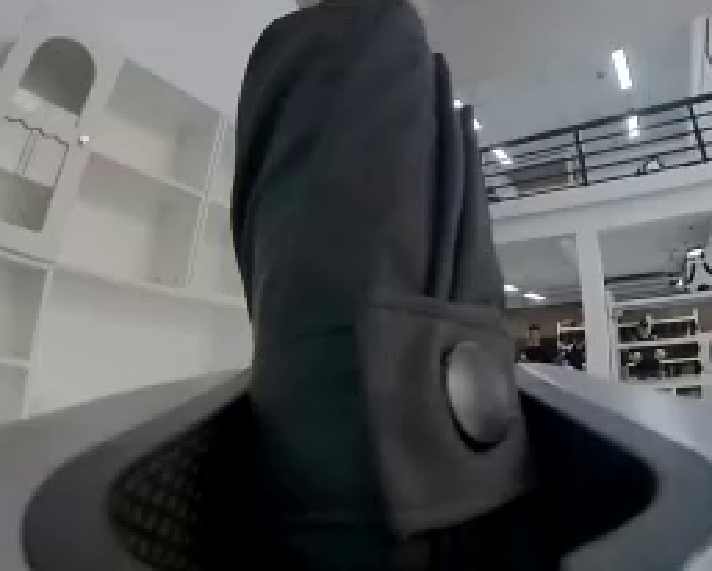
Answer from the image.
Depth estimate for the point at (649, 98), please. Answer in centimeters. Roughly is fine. 566cm.
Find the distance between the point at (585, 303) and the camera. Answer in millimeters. 4072mm.
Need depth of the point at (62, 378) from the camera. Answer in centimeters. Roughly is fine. 115cm.
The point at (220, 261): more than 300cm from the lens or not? No.
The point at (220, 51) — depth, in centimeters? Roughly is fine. 158cm.
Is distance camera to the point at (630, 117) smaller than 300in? Yes.
